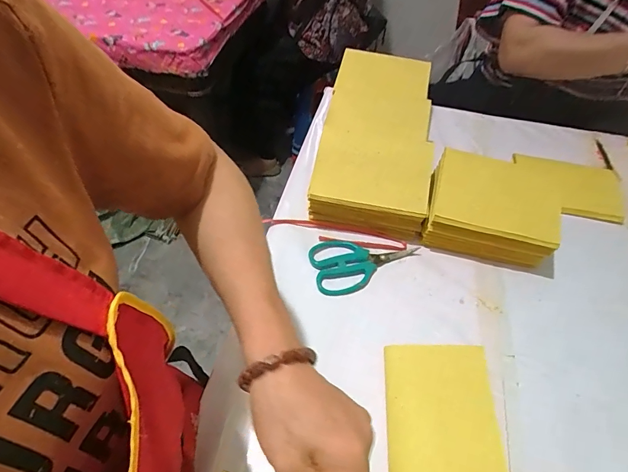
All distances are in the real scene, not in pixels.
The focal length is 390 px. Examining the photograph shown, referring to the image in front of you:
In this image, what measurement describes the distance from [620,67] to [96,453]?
2.904 ft

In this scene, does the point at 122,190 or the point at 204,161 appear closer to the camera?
the point at 122,190

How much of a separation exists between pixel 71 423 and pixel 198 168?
18.4 cm

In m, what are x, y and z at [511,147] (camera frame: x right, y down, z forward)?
(0.385, -0.171, 0.766)

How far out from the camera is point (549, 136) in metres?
0.75

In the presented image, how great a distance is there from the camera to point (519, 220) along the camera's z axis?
0.51m

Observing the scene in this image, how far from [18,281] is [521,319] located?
52.7 centimetres

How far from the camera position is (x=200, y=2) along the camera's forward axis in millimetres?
1328

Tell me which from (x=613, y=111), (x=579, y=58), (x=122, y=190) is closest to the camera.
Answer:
(x=122, y=190)

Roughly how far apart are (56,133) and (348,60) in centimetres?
67.5

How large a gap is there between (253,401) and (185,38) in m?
1.21

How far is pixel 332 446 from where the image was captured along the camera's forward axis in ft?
0.71

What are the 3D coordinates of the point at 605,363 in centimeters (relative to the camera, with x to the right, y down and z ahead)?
(35.4, 15.5, 47.8)

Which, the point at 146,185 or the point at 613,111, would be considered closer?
the point at 146,185

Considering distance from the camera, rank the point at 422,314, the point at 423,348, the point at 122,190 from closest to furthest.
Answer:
the point at 122,190, the point at 423,348, the point at 422,314

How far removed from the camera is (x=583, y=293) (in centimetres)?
53.5

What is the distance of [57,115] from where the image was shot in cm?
19.4

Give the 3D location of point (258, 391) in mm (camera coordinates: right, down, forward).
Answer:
(-34, 94, 238)

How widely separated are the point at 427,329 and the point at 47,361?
16.77 inches

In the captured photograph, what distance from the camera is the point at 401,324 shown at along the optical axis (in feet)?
1.66

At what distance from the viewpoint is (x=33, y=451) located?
157 millimetres

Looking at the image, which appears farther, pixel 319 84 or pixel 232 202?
pixel 319 84

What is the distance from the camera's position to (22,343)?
155 millimetres
